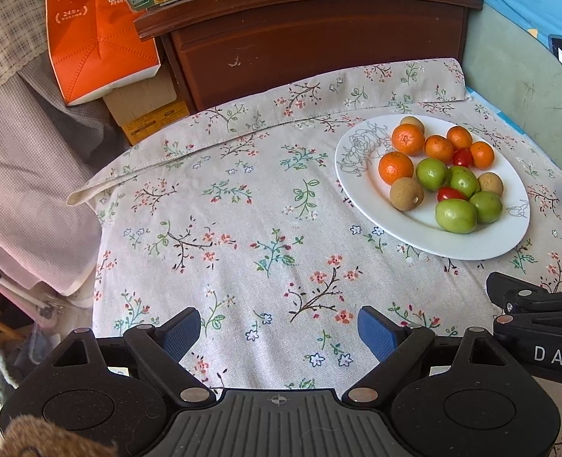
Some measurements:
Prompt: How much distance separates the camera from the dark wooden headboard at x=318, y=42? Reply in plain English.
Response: 306 mm or so.

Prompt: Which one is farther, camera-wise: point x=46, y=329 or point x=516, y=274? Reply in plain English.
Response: The farther one is point x=46, y=329.

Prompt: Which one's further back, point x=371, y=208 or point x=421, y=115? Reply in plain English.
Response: Point x=421, y=115 is further away.

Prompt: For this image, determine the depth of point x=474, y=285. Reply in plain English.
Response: About 179 mm from the camera.

